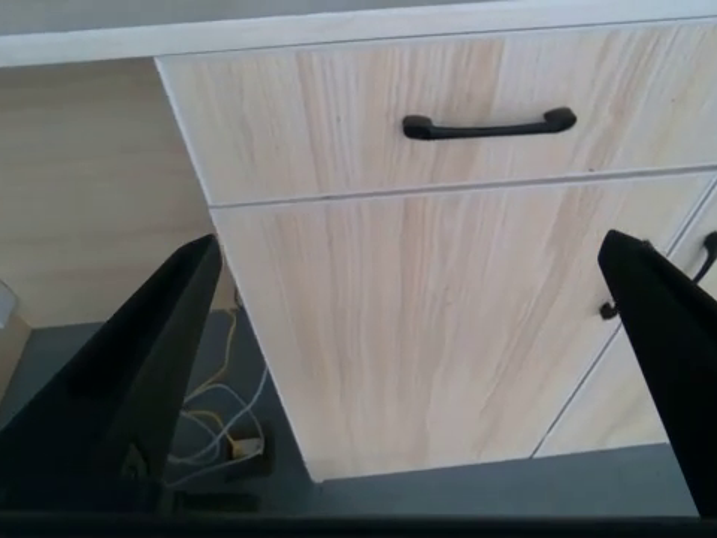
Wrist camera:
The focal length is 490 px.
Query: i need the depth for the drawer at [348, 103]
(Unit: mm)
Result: Roughly 331 mm.
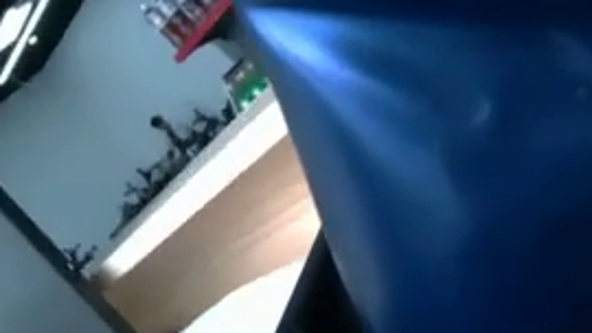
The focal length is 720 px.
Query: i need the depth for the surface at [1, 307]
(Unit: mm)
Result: Roughly 668 mm.
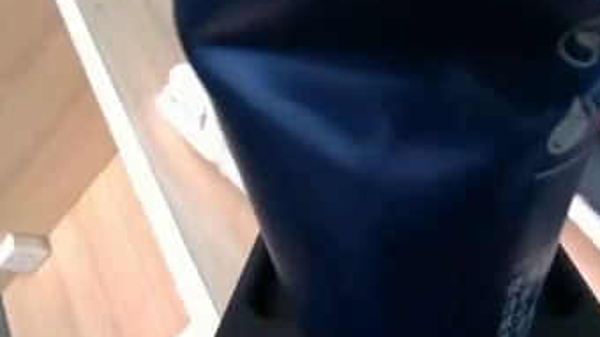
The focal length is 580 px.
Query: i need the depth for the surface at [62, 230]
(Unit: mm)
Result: Roughly 1458 mm.
